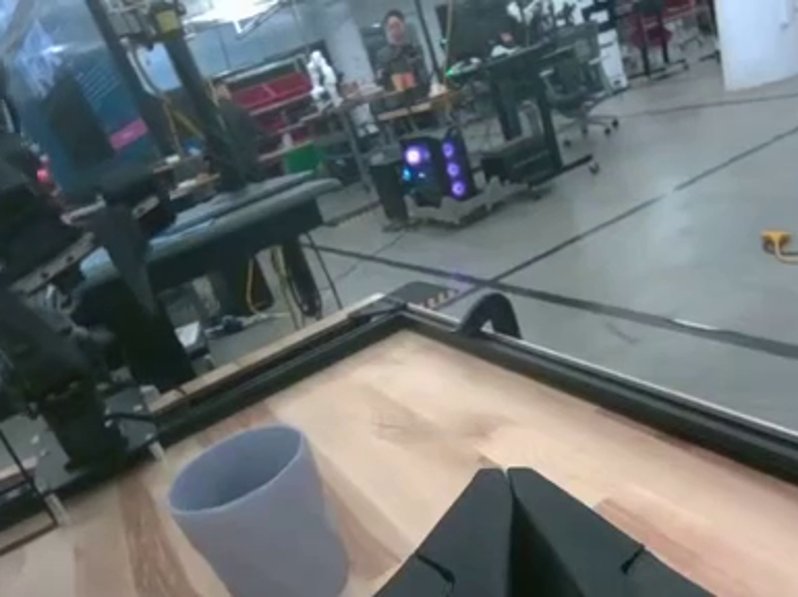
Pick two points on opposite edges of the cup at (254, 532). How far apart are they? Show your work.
True size ≈ 7.5 cm
Edges: (199, 551), (327, 508)
Size in the image = √((327 - 199)² + (551 - 508)²) = 135 px
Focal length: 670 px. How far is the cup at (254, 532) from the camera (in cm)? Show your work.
Depth = focal length × true size / size in the image = 670 × 7.5 / 135 = 37.2 cm
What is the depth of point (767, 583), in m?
0.33
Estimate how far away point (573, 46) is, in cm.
480.6
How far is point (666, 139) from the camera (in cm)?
508.8
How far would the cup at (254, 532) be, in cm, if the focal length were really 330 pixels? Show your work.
Depth = focal length × true size / size in the image = 330 × 7.5 / 135 = 18.3 cm
